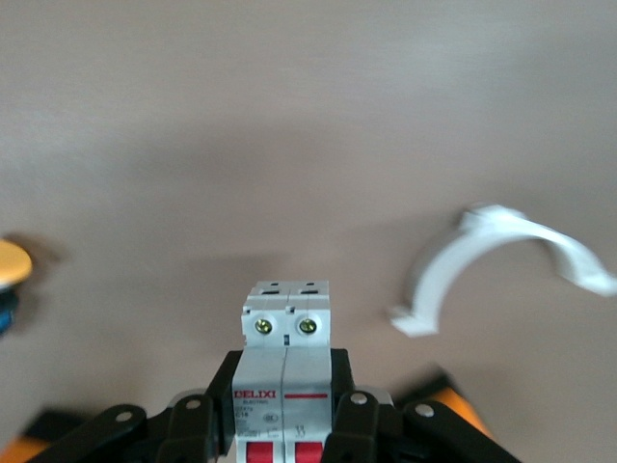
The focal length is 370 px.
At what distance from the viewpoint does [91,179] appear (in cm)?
24.5

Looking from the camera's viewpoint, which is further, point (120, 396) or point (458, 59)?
point (120, 396)

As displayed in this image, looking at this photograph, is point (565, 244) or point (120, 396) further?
point (120, 396)

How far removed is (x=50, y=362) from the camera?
0.288m

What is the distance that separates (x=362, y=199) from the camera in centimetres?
24.9

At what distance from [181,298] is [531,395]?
0.942ft

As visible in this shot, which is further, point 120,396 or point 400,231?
point 120,396

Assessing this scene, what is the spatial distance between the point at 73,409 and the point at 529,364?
368mm

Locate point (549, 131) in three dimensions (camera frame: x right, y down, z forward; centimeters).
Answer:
(15.3, -6.5, 23.6)

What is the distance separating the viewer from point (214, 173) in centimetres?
24.3

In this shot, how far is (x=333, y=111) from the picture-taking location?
232 mm

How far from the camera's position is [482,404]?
0.302 m

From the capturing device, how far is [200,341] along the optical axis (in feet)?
0.924

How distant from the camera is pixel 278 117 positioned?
0.765ft

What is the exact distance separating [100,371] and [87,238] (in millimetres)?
111

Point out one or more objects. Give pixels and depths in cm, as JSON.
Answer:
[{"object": "breaker", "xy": [285, 357], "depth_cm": 14.6}]

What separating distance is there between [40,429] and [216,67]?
30.1 cm

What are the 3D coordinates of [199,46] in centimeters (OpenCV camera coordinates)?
(-6.7, -11.1, 22.1)
